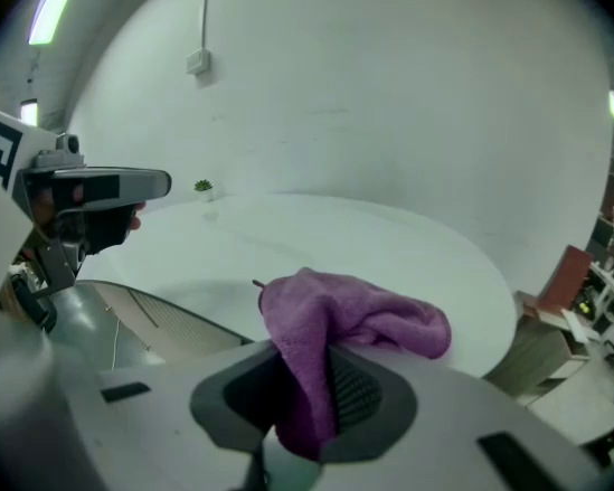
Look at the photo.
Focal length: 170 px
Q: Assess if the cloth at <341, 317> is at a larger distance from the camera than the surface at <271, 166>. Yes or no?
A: No
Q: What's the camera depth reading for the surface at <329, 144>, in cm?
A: About 49.5 cm
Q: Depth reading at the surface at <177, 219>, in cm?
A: About 47.3 cm
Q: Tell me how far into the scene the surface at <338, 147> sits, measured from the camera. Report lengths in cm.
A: About 49.1 cm
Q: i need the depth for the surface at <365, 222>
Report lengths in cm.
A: About 34.8 cm
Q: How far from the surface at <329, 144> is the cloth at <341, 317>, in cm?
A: About 54.3 cm
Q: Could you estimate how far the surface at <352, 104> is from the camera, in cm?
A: About 41.8 cm
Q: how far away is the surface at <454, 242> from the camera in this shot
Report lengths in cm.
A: About 25.7 cm
